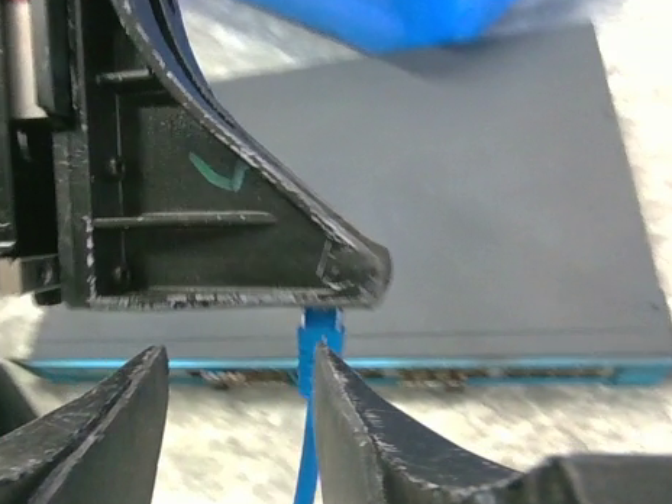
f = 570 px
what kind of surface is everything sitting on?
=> a pale, speckled surface
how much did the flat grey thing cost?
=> can't tell from the photo
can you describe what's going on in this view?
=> a black gripper part with a small green mark on it reaches in from the left, and dark gripper fingers show along the bottom. a bright blue cable-like piece hangs by the fingers, in front of a flat grey panel with a blue edge. there's also something bright blue and blurry at the top, and the surface underneath is pale and speckled.
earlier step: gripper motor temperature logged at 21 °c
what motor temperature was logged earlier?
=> 21 °c
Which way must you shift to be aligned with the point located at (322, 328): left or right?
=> right
